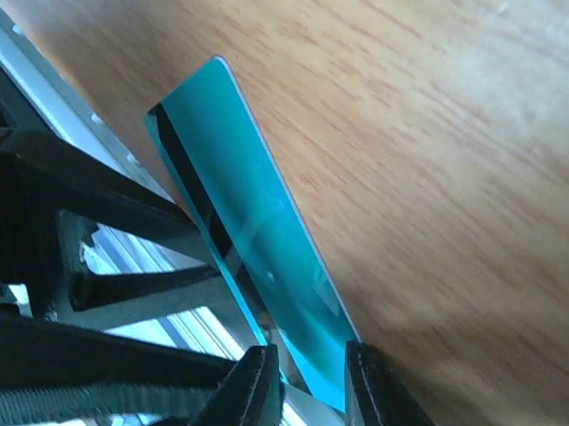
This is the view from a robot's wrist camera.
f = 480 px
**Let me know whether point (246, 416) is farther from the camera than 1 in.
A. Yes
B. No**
A

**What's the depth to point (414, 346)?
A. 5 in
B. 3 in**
B

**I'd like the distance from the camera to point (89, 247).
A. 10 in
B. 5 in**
A

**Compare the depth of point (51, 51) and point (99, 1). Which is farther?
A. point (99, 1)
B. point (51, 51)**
B

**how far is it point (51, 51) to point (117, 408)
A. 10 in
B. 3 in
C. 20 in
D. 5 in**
D

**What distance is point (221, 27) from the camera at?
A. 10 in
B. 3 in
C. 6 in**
B

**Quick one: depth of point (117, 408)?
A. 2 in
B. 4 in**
B

